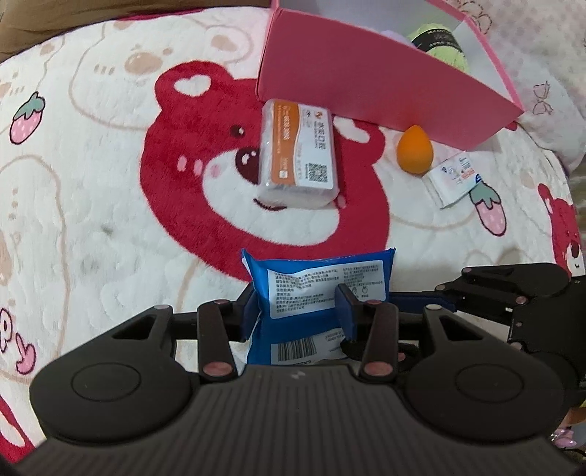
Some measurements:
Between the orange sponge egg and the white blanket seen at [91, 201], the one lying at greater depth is the orange sponge egg.
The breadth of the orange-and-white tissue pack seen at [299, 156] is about 0.06 m.
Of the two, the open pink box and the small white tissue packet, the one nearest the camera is the open pink box.
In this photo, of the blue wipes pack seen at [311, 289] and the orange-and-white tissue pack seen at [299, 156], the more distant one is the orange-and-white tissue pack.
